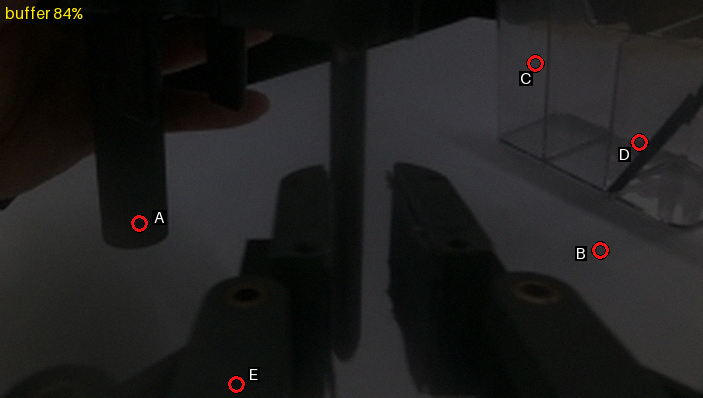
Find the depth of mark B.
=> 250 millimetres
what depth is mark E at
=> 53 millimetres
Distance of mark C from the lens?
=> 290 millimetres
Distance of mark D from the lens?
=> 258 millimetres
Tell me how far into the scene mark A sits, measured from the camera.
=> 184 millimetres
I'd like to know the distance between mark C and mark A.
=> 218 millimetres
